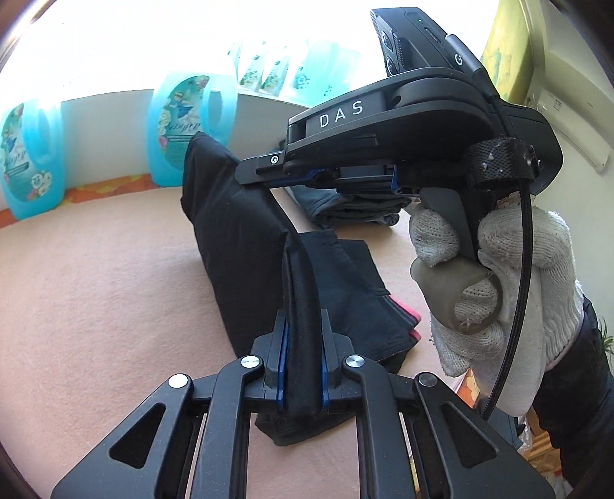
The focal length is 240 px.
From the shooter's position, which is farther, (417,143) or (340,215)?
(340,215)

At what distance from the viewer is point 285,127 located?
0.513 m

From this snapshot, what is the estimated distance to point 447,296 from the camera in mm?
85

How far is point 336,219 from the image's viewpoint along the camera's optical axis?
0.425 meters

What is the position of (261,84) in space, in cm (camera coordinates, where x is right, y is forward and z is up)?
(-11.6, 52.6, 48.0)

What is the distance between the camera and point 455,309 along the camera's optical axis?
83mm

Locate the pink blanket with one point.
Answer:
(96, 288)

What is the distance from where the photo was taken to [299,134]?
0.100 meters

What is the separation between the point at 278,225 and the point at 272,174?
0.032m

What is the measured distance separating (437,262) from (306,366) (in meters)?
0.069

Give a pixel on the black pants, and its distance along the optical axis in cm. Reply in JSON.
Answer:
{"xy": [246, 246], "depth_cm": 15.1}

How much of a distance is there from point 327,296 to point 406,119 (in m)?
0.256

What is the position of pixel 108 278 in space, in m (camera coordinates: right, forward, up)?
(-0.235, 0.212, -0.029)

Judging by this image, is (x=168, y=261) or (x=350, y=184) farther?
(x=168, y=261)

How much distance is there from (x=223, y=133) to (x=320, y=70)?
379 millimetres

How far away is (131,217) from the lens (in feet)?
0.966

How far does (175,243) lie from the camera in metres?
0.292

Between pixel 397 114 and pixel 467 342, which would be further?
pixel 467 342

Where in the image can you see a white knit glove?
(531, 243)

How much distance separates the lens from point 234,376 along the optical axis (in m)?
0.068
